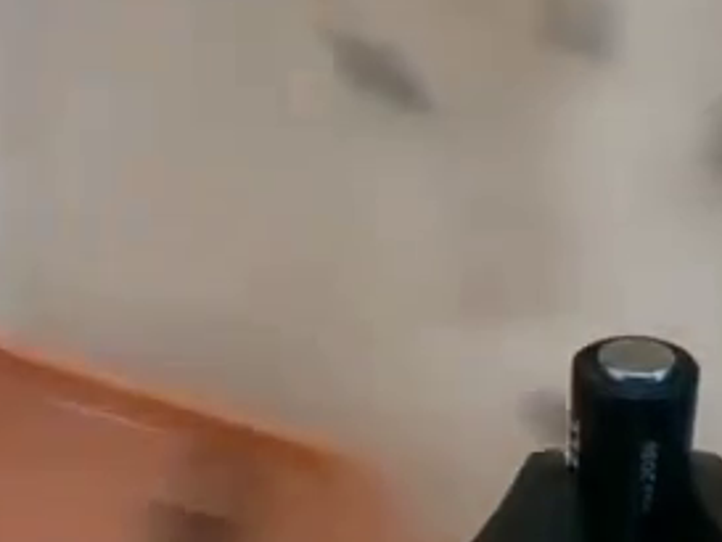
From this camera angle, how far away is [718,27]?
0.890 ft

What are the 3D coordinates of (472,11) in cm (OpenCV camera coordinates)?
(3.8, -8.7, 29.5)

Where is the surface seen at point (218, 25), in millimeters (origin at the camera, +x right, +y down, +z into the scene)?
(-46, -83, 318)

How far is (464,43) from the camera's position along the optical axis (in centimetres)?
29.3

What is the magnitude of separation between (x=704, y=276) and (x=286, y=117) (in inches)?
5.78

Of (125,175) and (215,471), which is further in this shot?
(125,175)

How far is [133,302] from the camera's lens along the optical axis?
300 millimetres

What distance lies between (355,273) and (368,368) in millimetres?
31

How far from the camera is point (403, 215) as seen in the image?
11.15 inches

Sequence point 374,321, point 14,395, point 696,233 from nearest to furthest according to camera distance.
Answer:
point 696,233
point 374,321
point 14,395

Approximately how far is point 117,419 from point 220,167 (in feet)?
0.287

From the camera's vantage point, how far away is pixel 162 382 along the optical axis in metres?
0.290

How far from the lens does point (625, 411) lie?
8.0cm

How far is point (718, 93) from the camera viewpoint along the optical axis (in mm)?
266

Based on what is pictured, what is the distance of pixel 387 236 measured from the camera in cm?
28.3

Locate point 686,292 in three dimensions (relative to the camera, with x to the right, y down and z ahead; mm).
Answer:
(100, 6, 253)

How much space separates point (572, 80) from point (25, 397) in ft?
0.669

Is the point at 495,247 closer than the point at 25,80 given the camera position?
Yes

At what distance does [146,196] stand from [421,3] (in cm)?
11.2

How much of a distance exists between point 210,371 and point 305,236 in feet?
0.172

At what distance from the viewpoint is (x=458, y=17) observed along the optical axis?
0.970 feet

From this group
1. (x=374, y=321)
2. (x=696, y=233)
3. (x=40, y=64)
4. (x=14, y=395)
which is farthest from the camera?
(x=40, y=64)

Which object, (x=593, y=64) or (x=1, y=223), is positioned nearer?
(x=593, y=64)
